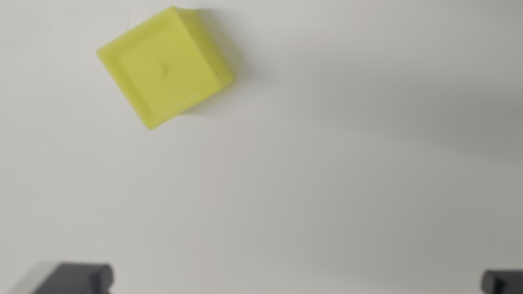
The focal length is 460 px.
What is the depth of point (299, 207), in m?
0.355
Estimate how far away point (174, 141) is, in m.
0.345
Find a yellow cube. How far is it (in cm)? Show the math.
Pixel: (166, 63)
Opposite edges: (122, 90), (212, 39)
Size in pixels = √((212 - 122)² + (90 - 39)²) = 103 px
Physical size ≈ 6.7 cm
Depth = focal length × physical size / size in pixels = 460 × 6.7 / 103 = 29.9 cm
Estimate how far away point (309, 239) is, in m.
0.362
